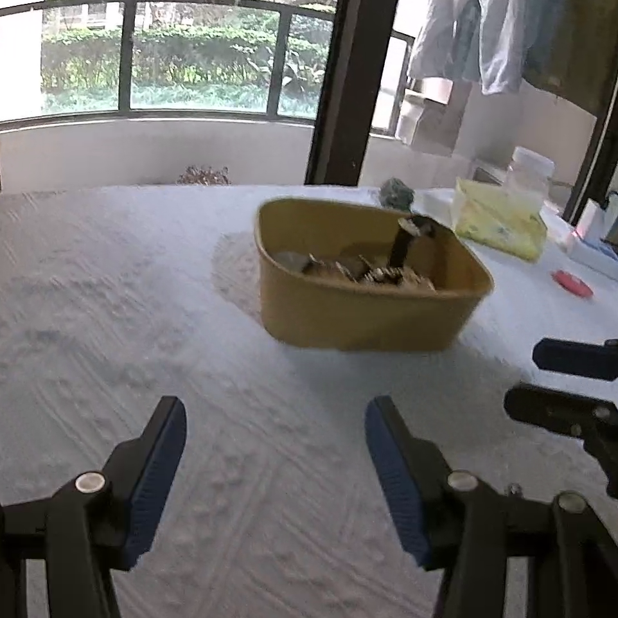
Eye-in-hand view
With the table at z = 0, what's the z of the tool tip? roughly 6.4 centimeters
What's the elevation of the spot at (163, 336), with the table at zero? roughly 0.0 centimeters
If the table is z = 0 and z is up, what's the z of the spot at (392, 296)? roughly 5.0 centimeters
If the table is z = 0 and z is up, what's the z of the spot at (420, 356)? roughly 0.0 centimeters
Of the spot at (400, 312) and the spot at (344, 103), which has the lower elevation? the spot at (400, 312)
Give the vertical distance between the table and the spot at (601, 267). roughly 1.8 centimeters
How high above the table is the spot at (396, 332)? roughly 2.0 centimeters
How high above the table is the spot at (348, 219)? roughly 4.2 centimeters
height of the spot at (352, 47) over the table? roughly 18.7 centimeters
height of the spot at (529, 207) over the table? roughly 6.3 centimeters
